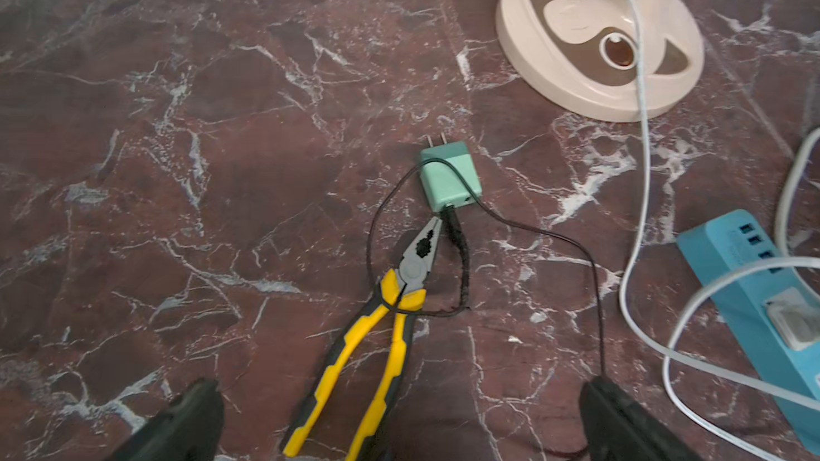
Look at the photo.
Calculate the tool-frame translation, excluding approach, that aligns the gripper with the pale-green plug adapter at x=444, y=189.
1.4 inches to the right, then 2.0 inches down.
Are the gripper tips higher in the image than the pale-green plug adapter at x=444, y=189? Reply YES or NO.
NO.
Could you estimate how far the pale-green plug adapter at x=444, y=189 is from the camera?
11.6 inches.
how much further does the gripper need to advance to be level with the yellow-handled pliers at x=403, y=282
5.9 inches.
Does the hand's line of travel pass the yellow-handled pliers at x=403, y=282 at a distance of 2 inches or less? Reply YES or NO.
NO.
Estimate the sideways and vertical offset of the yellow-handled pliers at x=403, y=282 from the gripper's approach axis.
0.1 inches to the right, then 3.9 inches down.
